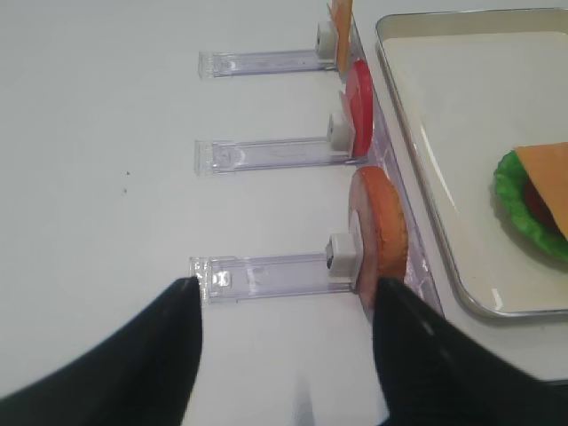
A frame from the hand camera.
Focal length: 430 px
Robot, how far forward along the gripper's pointing direction is the cheese slice at (x=545, y=161) from your fingertips? No need to be exact. -> 225 millimetres.
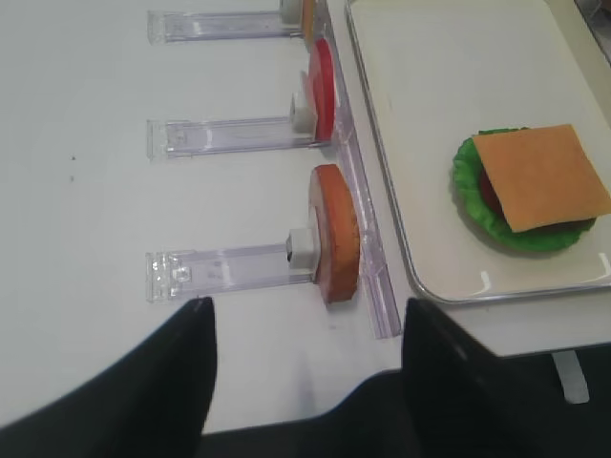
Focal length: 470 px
Robot, how far forward along the gripper's pointing direction is the cheese slice from your fingertips? No need to be exact. -> 252 millimetres.
